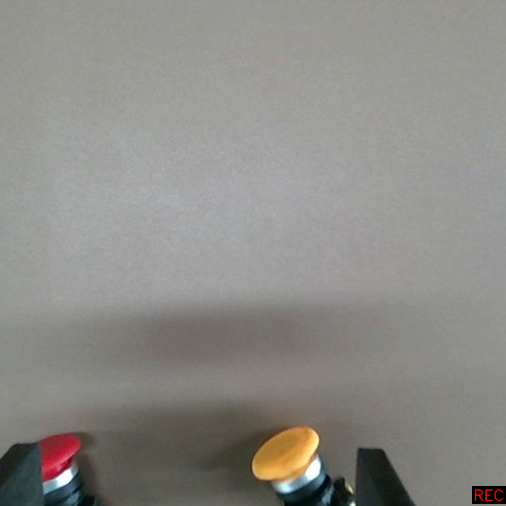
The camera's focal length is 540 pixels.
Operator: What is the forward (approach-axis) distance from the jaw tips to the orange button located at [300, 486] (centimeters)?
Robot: 10.1
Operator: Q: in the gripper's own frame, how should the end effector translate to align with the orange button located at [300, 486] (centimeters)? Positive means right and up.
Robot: [+4.3, -6.4]
